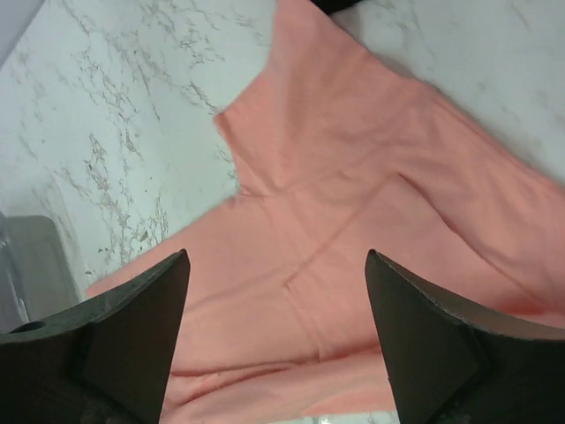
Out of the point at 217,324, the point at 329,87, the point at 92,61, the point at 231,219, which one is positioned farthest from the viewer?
the point at 92,61

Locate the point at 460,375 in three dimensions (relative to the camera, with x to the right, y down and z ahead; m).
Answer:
(0.038, 0.034, 0.072)

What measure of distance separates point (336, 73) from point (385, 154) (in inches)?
3.46

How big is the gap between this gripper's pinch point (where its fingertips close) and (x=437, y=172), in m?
0.20

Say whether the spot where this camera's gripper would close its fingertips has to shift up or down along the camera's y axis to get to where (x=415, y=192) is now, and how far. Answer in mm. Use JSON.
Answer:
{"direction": "up", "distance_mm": 39}

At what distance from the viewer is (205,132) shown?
0.41m

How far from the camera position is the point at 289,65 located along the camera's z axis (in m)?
0.31

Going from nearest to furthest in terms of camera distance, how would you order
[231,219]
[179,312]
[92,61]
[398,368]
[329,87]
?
1. [398,368]
2. [179,312]
3. [329,87]
4. [231,219]
5. [92,61]

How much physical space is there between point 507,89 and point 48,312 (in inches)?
33.65

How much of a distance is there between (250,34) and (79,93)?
0.33 meters

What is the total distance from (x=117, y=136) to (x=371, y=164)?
0.38m

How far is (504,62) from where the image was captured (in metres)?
0.25

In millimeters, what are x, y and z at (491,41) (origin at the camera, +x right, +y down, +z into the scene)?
(158, -128, 256)

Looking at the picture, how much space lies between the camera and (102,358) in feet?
0.26

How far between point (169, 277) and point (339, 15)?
0.951 feet

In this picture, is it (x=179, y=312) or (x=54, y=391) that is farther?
(x=179, y=312)

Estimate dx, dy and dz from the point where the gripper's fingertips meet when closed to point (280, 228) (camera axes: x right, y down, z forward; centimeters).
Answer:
(0.1, -0.4, 23.1)

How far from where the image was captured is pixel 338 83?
1.054ft

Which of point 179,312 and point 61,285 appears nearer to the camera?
point 179,312

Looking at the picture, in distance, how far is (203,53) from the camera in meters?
0.40

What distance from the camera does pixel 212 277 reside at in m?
0.45

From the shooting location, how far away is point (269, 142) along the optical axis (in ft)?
1.22

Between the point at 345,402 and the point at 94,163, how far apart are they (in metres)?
0.49

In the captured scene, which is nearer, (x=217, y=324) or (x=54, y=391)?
(x=54, y=391)

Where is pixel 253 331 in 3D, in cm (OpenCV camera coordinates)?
(-3.4, 14.9, 43.0)

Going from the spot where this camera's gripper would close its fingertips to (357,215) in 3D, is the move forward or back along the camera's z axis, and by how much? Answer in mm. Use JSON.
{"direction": "forward", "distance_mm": 181}

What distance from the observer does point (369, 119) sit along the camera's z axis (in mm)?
312
